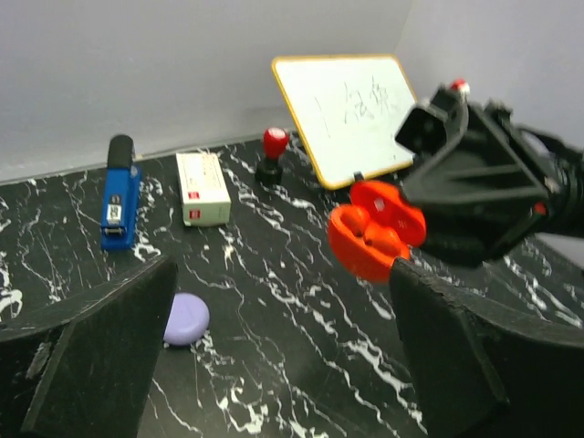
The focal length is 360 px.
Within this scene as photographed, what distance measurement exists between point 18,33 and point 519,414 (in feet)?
1.68

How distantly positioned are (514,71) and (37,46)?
26.52 inches

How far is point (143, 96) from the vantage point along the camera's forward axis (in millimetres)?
503

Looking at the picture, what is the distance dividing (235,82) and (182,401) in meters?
0.48

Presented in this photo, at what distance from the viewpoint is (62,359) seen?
0.07 m

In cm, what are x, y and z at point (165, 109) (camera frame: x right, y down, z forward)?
(-18.0, -16.9, 53.6)

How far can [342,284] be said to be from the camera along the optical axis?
1.356ft

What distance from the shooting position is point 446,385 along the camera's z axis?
0.315ft

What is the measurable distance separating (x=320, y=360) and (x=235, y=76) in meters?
0.45

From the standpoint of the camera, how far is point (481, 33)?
60.0cm

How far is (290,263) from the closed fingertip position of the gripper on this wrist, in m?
0.28

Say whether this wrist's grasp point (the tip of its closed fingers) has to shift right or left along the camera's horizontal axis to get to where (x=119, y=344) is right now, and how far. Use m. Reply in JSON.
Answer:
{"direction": "left", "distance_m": 0.045}

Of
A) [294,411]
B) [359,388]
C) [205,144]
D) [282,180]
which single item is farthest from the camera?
[205,144]

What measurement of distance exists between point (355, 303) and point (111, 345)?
33.1cm

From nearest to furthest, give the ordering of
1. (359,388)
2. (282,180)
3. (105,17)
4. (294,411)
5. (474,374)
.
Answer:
(474,374)
(294,411)
(359,388)
(105,17)
(282,180)

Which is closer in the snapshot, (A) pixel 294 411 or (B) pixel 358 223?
(B) pixel 358 223

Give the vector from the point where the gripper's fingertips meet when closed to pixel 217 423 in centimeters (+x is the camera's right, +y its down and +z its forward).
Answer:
(-5.2, 14.1, 13.1)

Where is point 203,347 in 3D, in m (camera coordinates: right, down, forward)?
(-0.075, 0.115, 0.326)

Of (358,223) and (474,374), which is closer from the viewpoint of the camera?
(474,374)

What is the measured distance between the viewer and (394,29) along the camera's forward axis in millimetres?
710

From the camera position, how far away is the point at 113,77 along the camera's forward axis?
0.46m

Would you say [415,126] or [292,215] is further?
[292,215]

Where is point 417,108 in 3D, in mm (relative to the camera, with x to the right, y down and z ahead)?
(114, -97, 306)

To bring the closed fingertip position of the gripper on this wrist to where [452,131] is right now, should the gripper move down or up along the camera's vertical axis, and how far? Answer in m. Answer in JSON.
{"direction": "up", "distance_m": 0.081}

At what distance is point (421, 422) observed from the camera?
31.1 centimetres

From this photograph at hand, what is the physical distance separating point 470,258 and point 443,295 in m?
0.15

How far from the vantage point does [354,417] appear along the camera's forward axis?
304 millimetres
